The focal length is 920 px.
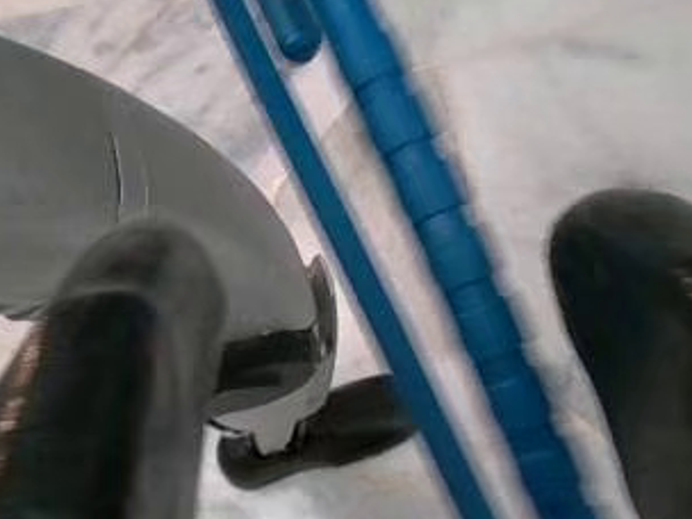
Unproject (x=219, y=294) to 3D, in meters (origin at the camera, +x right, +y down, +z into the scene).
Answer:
(-0.013, 0.004, 0.097)

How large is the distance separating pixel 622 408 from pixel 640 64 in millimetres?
915

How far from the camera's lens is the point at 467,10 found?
3.302 ft

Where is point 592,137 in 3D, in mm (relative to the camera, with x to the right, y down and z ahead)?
(238, -117, 914)

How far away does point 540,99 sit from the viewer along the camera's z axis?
94.2cm

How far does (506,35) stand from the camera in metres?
0.983

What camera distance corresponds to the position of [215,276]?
0.097m

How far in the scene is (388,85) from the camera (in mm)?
108

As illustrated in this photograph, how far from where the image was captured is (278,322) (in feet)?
1.418

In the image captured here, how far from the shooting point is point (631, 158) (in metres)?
0.899

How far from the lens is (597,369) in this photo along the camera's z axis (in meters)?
0.090

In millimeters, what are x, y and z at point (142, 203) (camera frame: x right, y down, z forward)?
(-69, -18, 309)

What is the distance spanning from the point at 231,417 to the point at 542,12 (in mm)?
607

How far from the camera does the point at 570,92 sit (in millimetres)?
939
